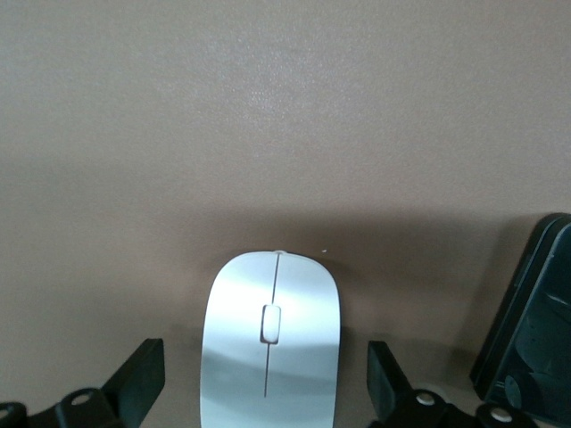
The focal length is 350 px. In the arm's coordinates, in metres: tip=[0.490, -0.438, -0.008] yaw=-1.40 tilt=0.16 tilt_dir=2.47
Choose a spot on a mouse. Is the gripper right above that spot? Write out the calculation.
Mouse: at (272, 332)
Where the gripper would land: (266, 348)
Error right in the image ≈ 0.006 m
Error up in the image ≈ 0.018 m
Image right, in the arm's axes = (cos(yaw), sin(yaw)) = (cos(-1.40), sin(-1.40)) = (0.170, -0.985)
Image up, in the arm's axes = (-sin(yaw), cos(yaw)) = (0.985, 0.170)
Move = error right * image right + error up * image up = 0.006 * (0.170, -0.985) + 0.018 * (0.985, 0.170) = (0.019, -0.003) m
Goal = tip + move = (0.490, -0.438) + (0.019, -0.003) = (0.509, -0.441) m
Distance to move = sqrt(0.019^2 + (-0.003)^2) = 0.019 m
Lined up (within 0.02 m)? 0.019 < 0.02, so yes
